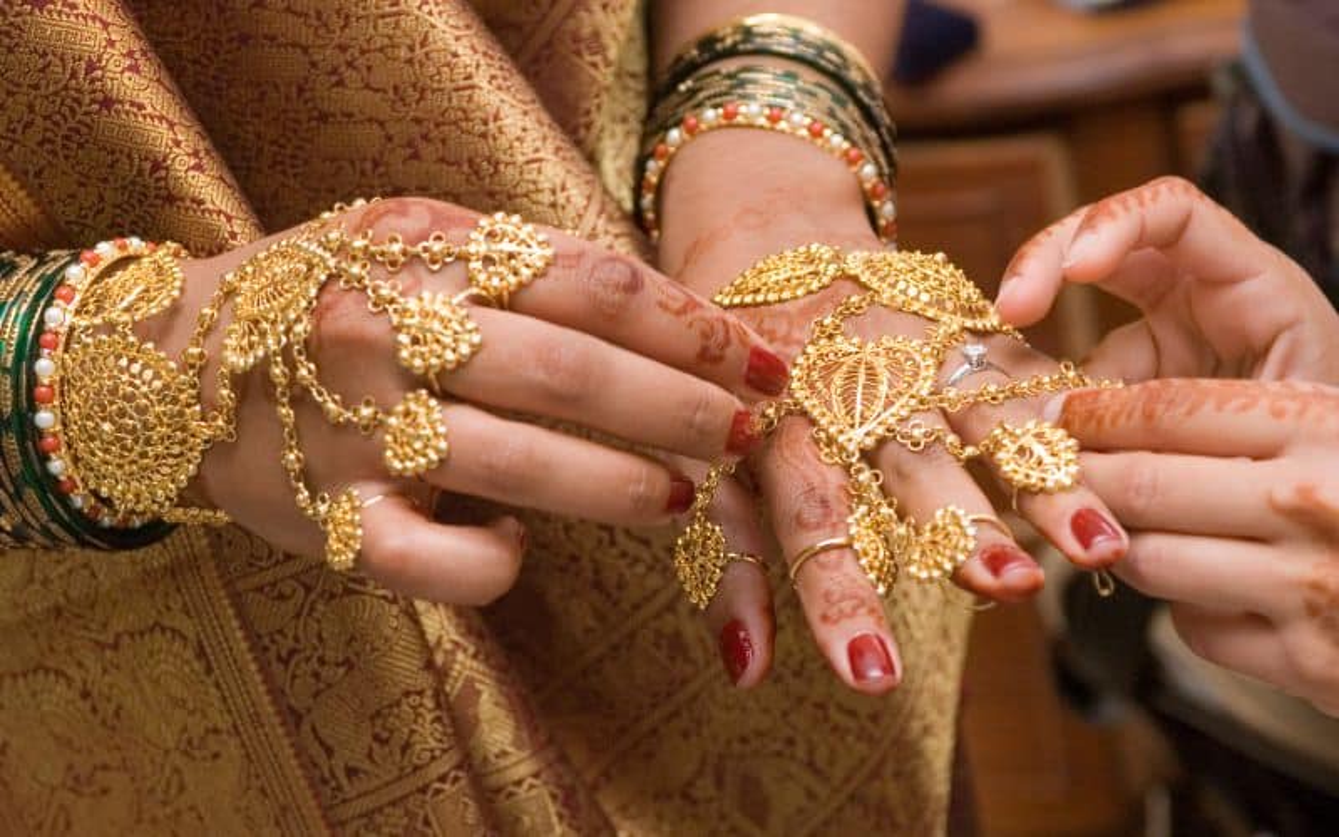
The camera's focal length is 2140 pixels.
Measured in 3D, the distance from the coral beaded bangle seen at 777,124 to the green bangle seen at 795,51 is 2.6cm.
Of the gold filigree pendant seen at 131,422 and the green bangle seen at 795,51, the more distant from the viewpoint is the green bangle.
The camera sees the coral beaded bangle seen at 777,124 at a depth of 64.7cm.
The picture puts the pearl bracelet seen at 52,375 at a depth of 54.5cm.
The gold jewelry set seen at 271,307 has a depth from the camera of 51.9cm.
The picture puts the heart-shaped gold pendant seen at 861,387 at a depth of 57.3cm.
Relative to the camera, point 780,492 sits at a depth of 55.7cm.
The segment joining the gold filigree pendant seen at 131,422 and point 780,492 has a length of 16.6cm.
